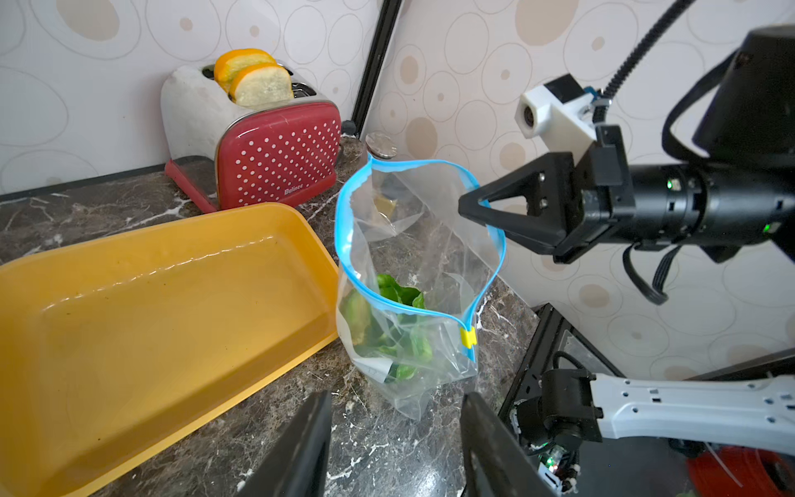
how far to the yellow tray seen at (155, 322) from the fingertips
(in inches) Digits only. 16.6
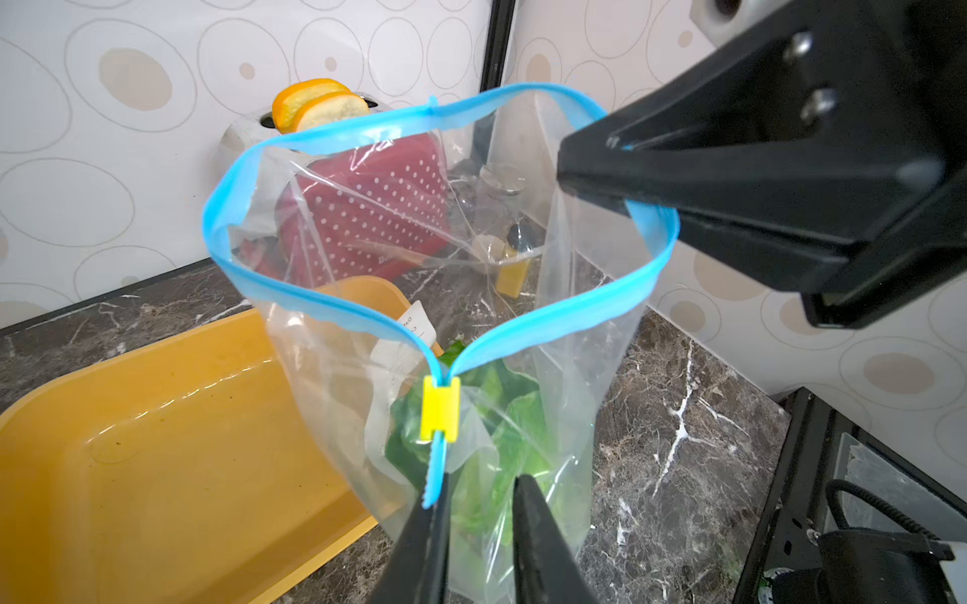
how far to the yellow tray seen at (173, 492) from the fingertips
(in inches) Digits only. 14.9
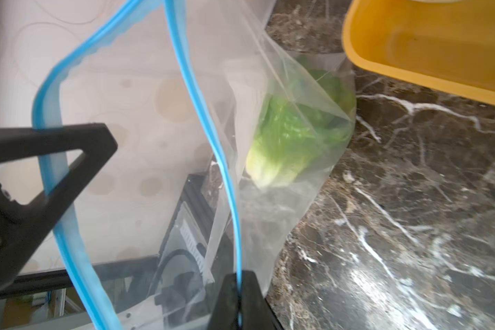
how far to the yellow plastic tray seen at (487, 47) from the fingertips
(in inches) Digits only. 11.8
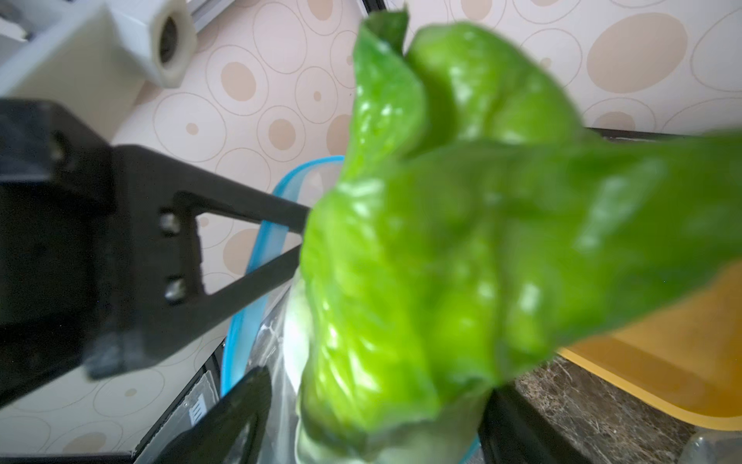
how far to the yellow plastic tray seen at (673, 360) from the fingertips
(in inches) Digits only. 14.2
